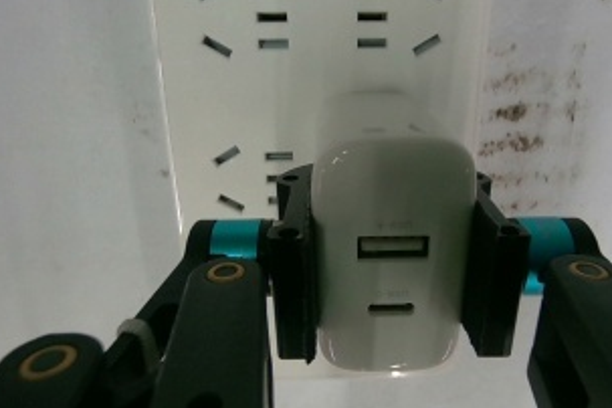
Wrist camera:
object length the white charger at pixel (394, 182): 69 mm
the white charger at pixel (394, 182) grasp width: 31 mm
